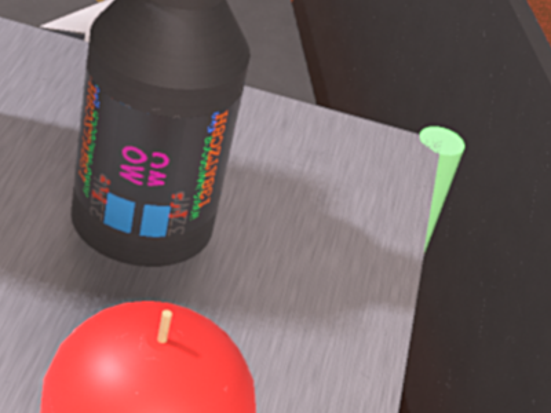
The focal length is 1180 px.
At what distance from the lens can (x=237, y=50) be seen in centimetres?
39.0

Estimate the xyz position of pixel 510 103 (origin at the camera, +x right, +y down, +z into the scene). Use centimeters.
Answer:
(22.6, -9.8, 114.2)

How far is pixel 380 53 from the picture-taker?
156.9 centimetres

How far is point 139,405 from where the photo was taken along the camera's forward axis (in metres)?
0.31

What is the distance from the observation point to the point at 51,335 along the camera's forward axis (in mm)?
391

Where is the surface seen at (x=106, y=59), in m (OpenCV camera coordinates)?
(-0.054, -0.047, 0.380)

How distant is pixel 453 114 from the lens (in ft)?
4.23

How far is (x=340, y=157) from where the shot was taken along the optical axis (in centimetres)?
50.0

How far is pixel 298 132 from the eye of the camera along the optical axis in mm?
508

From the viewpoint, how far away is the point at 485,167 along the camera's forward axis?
119.0 cm

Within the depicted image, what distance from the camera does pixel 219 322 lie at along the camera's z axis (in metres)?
0.41
